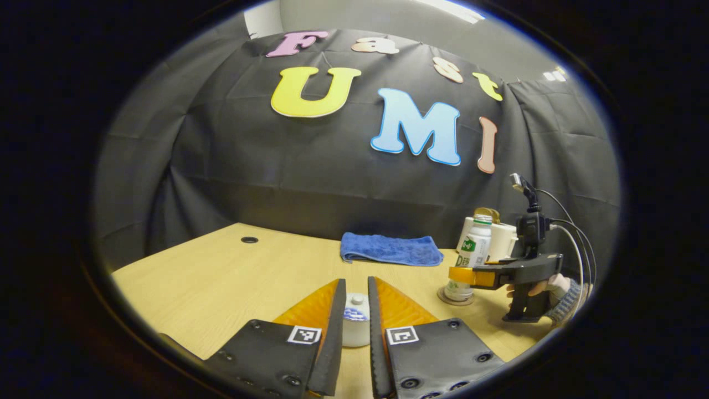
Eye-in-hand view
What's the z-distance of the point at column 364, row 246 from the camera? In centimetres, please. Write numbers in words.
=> fifty-four centimetres
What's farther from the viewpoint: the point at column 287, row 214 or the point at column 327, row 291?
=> the point at column 287, row 214
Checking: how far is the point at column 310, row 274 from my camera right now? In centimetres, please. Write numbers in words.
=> thirty-eight centimetres
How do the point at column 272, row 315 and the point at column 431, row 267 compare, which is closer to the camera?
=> the point at column 272, row 315
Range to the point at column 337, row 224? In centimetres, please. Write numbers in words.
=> sixty-four centimetres
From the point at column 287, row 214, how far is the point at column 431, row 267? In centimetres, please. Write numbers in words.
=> fifty-four centimetres
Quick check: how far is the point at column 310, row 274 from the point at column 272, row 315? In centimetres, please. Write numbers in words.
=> eighteen centimetres
